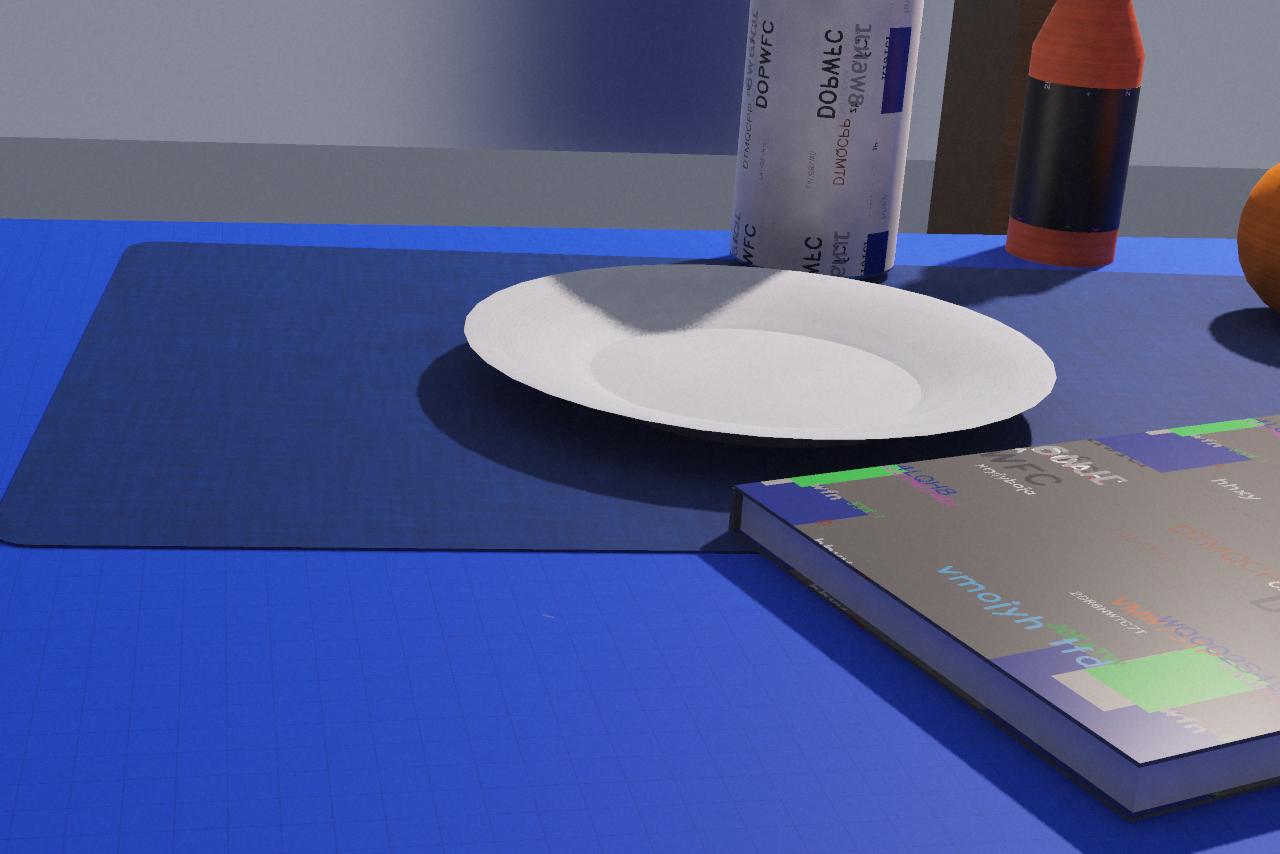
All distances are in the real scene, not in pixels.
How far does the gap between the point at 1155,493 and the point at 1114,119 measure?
316mm

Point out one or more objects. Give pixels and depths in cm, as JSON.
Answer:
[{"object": "plate", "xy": [759, 354], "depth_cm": 62.6}]

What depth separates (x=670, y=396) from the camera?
1.894 ft

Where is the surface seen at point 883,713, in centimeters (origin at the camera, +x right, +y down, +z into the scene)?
(5.2, 6.1, 40.0)

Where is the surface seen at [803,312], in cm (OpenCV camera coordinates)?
(5.7, -4.0, 66.0)

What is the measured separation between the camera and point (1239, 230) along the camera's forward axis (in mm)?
723

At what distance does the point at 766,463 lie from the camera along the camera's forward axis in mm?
538

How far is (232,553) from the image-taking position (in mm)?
456

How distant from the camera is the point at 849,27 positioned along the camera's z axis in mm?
695

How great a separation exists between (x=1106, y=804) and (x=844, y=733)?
5.5 cm

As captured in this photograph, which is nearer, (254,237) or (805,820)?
(805,820)

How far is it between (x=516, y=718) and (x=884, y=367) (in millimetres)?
269

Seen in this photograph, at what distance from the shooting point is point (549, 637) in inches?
16.68

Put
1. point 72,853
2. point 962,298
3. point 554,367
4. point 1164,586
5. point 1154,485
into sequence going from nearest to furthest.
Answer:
point 72,853
point 1164,586
point 1154,485
point 554,367
point 962,298

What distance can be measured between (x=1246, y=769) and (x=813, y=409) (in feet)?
0.730

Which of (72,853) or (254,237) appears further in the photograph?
(254,237)

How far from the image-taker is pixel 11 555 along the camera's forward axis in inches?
17.57

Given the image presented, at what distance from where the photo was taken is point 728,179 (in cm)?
498.8
